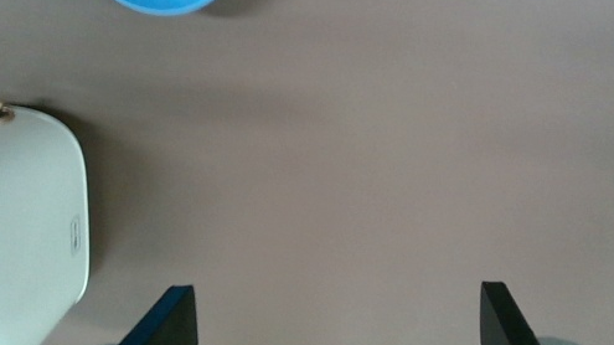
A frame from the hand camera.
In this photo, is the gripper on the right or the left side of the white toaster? right
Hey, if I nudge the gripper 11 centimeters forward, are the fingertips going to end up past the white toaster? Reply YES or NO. NO
